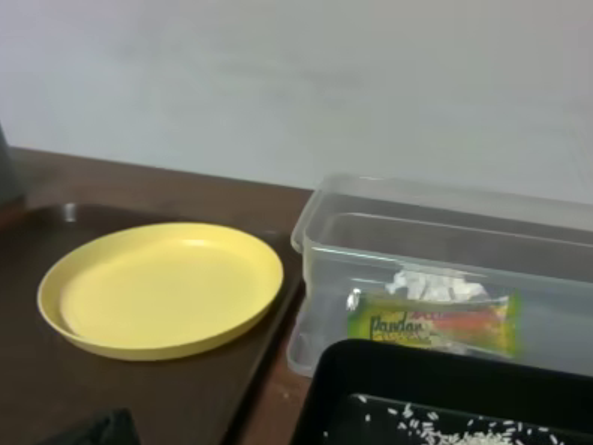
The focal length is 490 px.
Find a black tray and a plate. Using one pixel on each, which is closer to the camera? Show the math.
Black tray: at (479, 391), depth ≈ 30.6 cm
Plate: at (166, 286), depth ≈ 40.5 cm
Depths: 30.6 < 40.5
Closer to the camera: black tray
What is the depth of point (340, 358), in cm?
30.9
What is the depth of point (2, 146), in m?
0.52
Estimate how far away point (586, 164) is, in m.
0.55
